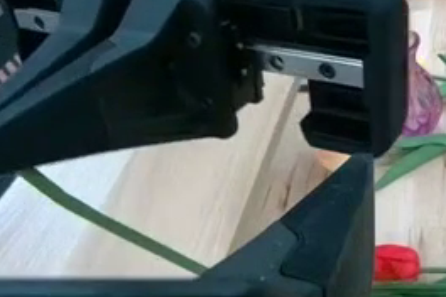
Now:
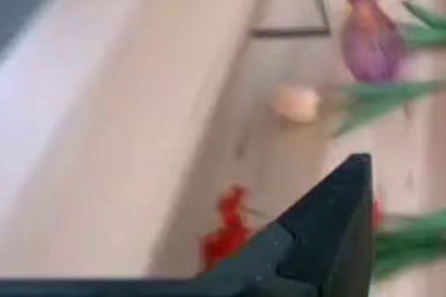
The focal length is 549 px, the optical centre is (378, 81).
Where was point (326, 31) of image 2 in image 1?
hidden
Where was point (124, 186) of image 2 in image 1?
[180, 238]
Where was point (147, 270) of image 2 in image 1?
out of view
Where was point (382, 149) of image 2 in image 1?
[424, 201]
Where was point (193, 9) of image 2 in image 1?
hidden
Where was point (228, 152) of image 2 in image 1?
[273, 204]
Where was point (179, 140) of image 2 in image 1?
[232, 194]
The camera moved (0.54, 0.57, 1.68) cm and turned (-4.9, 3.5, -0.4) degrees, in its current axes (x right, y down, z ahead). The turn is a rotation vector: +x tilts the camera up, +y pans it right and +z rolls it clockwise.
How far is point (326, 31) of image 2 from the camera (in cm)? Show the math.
In image 1: hidden, so can't triangulate
Depth by eye ≈ 61.8 cm
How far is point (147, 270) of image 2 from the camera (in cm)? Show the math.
In image 1: out of view, so can't triangulate
Depth by eye ≈ 27.7 cm
